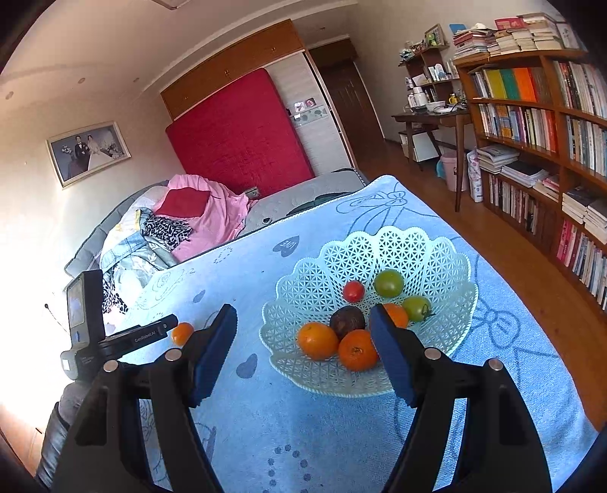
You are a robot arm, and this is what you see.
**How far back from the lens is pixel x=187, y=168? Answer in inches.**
approx. 124.9 in

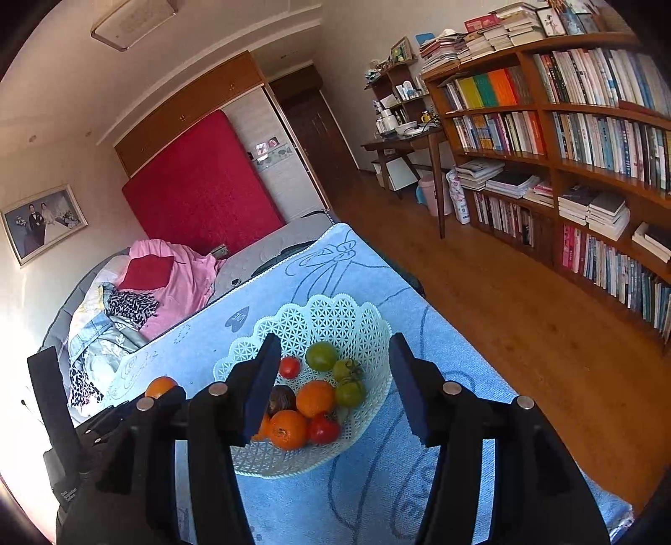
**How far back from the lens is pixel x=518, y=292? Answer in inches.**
approx. 40.3 in

